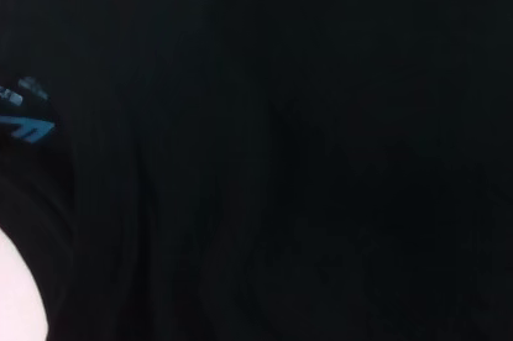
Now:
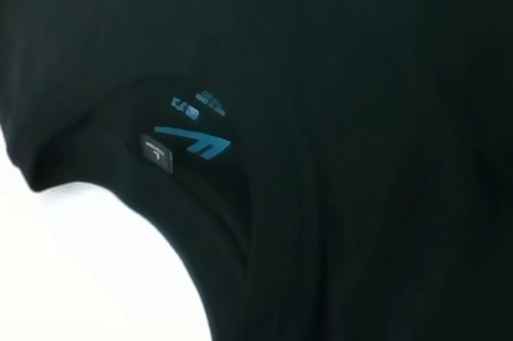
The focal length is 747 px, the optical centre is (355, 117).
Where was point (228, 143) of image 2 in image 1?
[52, 126]
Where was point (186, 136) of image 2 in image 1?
[10, 122]
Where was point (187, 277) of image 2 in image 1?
[18, 260]
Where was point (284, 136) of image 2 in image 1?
[103, 113]
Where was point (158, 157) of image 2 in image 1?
out of view
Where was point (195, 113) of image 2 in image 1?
[19, 98]
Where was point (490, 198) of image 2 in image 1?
[286, 152]
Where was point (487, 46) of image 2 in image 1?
[279, 12]
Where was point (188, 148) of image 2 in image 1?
[12, 134]
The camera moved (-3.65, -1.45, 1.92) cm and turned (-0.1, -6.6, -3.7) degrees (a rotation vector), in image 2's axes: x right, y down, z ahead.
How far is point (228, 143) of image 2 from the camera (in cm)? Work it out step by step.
Match in image 1: (52, 126)
Lens distortion: small
Without the rotation = (52, 126) rotated by (0.1, 6.6, 3.7) degrees = (148, 108)
Disparity in x = 148 − 228 = -80 px
Pixels from centre = 148 − 355 = -207 px
Depth = (focal length × move right − pixels from centre × move ahead) / disparity = (747 × (-3.65) − (-207) × 1.92) / (-80) = (-2726.55 − (-397.44)) / (-80) = -2329.11 / (-80) = 29.1 cm
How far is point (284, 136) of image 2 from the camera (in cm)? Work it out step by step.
Match in image 1: (103, 113)
Lens distortion: small
Without the rotation = (103, 113) rotated by (0.1, 6.6, 3.7) degrees = (196, 99)
Disparity in x = 196 − 284 = -88 px
Pixels from centre = 196 − 355 = -159 px
Depth = (focal length × move right − pixels from centre × move ahead) / disparity = (747 × (-3.65) − (-159) × 1.92) / (-88) = (-2726.55 − (-305.28)) / (-88) = -2421.27 / (-88) = 27.5 cm
